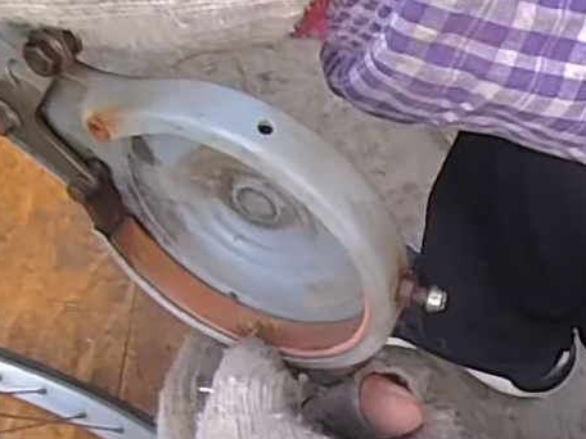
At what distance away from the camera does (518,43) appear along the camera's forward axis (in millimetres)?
219

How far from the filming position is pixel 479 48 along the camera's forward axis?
0.22 metres

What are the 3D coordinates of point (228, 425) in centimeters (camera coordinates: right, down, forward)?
(-1.9, 5.9, 22.4)

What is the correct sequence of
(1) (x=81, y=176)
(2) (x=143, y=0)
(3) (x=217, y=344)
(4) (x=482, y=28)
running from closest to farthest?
1. (2) (x=143, y=0)
2. (4) (x=482, y=28)
3. (1) (x=81, y=176)
4. (3) (x=217, y=344)

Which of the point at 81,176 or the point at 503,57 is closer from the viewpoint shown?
the point at 503,57

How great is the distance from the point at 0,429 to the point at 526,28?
613 millimetres

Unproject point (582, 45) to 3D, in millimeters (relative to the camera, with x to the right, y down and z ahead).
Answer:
(82, -49, 226)

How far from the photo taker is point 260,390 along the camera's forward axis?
237mm

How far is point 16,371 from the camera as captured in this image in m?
0.67

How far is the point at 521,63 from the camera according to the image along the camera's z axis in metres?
0.22

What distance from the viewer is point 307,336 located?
0.875 ft

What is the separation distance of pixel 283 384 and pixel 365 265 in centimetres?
5.9

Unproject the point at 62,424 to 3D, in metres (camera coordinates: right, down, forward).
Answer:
(-0.205, 0.182, 0.683)

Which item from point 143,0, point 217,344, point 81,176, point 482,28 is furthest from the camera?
point 217,344

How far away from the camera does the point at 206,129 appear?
0.20m

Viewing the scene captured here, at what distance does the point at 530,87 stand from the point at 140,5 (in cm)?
11.3

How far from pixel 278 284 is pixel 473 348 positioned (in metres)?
0.45

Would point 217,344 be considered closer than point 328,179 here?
No

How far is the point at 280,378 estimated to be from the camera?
0.808 feet

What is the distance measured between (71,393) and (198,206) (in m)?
0.45

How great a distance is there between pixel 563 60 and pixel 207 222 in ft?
0.40

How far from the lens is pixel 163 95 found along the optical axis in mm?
207

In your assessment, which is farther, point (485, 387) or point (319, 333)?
point (485, 387)
